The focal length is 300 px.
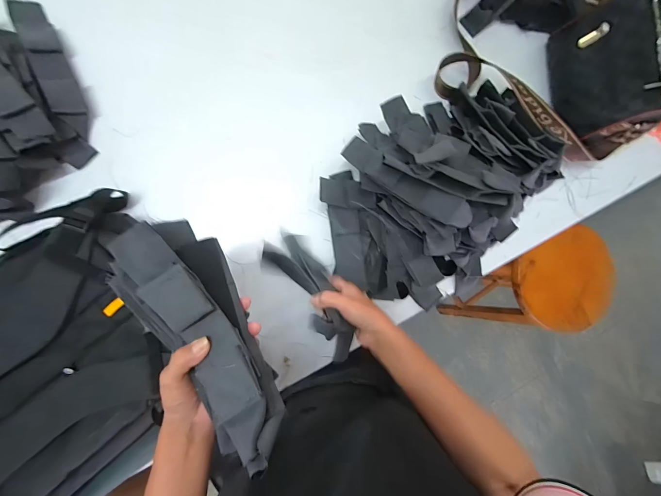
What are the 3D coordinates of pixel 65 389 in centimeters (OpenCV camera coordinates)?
(-36.1, 19.2, 40.2)

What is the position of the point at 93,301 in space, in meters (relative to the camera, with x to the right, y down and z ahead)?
(-0.333, 0.075, 0.415)

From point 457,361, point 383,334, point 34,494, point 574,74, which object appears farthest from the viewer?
point 457,361

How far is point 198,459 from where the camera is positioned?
11.68 inches

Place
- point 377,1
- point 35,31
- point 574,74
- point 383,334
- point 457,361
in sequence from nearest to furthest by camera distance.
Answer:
point 383,334 < point 35,31 < point 574,74 < point 377,1 < point 457,361

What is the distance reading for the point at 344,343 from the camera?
0.39 metres

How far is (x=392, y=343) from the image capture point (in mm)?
354

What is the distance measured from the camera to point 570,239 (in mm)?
757

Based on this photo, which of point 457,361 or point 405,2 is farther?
point 457,361

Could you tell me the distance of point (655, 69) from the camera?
1.536 feet

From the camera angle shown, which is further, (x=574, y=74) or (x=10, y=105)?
(x=574, y=74)

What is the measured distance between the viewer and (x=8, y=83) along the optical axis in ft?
1.31

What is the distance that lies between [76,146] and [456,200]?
1.906ft

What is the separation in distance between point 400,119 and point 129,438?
24.80 inches

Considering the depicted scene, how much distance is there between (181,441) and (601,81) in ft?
2.67

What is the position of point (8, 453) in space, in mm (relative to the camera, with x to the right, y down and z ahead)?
(-427, 272, 391)

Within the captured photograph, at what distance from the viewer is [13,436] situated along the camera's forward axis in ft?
1.29

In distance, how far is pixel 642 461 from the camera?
4.848 feet

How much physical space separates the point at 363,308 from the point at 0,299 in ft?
1.61

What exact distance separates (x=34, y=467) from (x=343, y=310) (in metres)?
0.46

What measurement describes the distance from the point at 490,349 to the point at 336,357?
1.25 meters

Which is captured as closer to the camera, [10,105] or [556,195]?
[10,105]

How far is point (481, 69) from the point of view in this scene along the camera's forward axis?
54.1 centimetres
